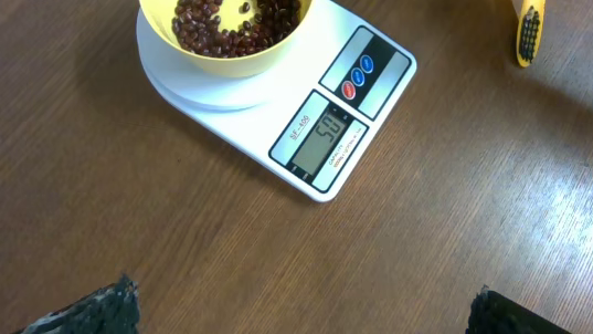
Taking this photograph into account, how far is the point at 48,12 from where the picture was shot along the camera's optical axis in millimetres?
342

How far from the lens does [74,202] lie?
0.296m

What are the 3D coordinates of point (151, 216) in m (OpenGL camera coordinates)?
(-0.117, -0.040, -0.292)

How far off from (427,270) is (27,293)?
0.313 metres

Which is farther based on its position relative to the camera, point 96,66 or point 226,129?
point 96,66

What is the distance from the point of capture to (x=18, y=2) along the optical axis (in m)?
0.344

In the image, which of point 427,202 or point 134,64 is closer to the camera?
point 427,202

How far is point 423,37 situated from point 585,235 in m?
0.221

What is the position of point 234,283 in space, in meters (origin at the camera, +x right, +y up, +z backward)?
(-0.048, -0.091, -0.278)

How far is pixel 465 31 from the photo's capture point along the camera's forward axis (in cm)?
33.4

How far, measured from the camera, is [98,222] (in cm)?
29.2

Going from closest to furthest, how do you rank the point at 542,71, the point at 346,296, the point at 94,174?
the point at 346,296 < the point at 94,174 < the point at 542,71

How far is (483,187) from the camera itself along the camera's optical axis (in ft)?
0.973

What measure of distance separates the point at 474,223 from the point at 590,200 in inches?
4.16

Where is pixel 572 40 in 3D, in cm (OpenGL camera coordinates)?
(26.2, 12.0, -33.2)

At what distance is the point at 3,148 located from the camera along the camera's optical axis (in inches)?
12.14

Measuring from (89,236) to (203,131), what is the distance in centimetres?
12.3

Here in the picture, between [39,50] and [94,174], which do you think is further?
[39,50]

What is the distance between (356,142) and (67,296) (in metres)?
0.255

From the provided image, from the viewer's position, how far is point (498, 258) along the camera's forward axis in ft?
0.924

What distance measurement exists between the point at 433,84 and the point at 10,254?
37.8 centimetres

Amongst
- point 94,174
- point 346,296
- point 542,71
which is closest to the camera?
point 346,296

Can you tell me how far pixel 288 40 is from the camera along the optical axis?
238 mm
